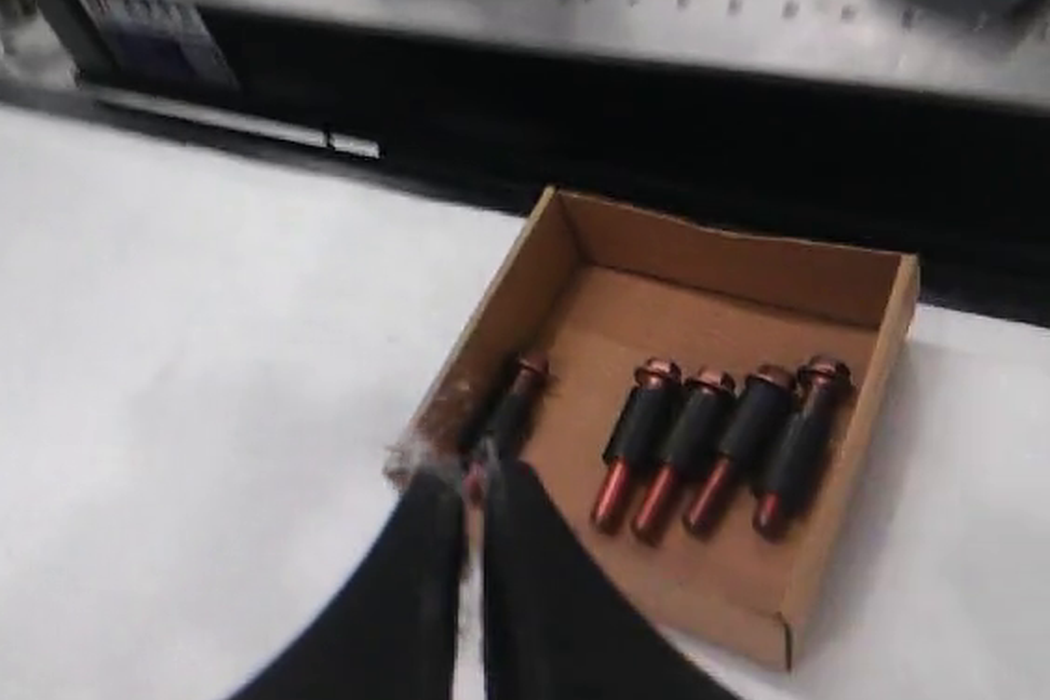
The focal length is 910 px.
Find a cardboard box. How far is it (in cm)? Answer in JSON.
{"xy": [605, 283], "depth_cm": 43.8}
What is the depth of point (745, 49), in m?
0.458
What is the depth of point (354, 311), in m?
0.466
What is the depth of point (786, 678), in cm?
32.1
